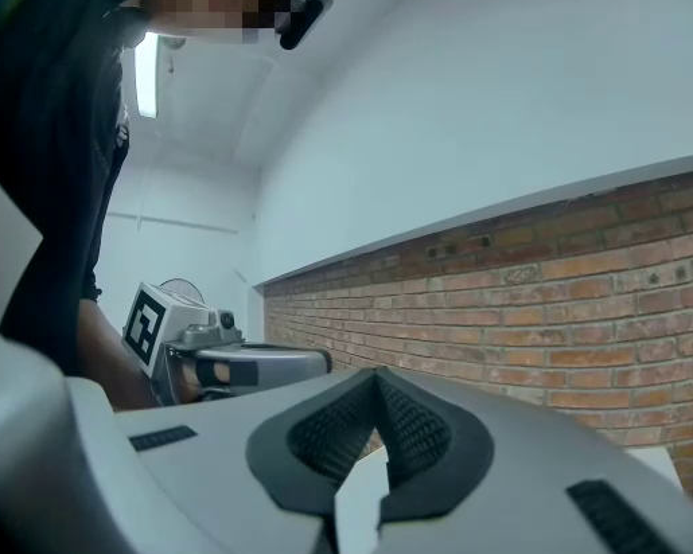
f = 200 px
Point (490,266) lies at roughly 0.5 m from the camera.
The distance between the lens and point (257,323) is 2.4 m.
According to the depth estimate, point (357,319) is 1.0 m from the camera.
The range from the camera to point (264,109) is 1.8 m.
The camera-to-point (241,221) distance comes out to 2.5 m.
